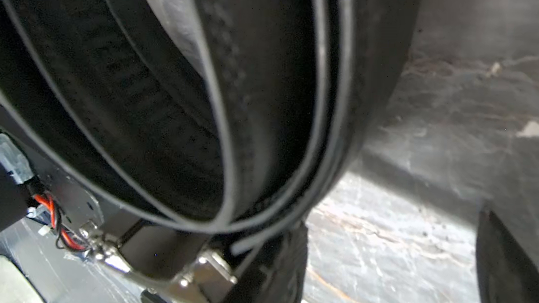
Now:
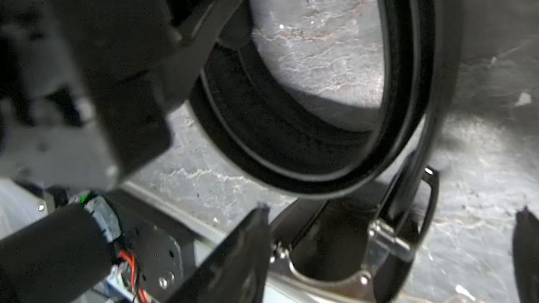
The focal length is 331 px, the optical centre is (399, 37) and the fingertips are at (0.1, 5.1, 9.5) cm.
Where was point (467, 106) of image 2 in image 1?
[445, 121]
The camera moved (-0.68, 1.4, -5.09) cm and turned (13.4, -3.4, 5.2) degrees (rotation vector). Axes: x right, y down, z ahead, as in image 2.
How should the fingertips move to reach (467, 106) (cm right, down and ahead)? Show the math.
Match in image 1: (445, 121)
Lens distortion: small
With the camera's turn undone = (445, 121) rotated by (-13.4, 3.4, -5.2) degrees = (483, 206)
Shift in y = 206 - 106 = 100 px
Pixels from centre = 206 - 37 = 169 px
Depth = (focal length · move down - pixels from centre · move ahead) / shift = (331 · 1.4 - 169 · (-5.09)) / 100 = (463.4 - (-860.21)) / 100 = 1323.61 / 100 = 13.2 cm
Right of the camera ≈ 2.7 cm
Down from the camera ≈ 2.6 cm
From the fingertips = (right, down, depth) - fingertips = (2.7, 2.6, 13.2) - (0.1, 5.1, 9.5) = (2.6, -2.5, 3.7) cm
Between the fingers? no
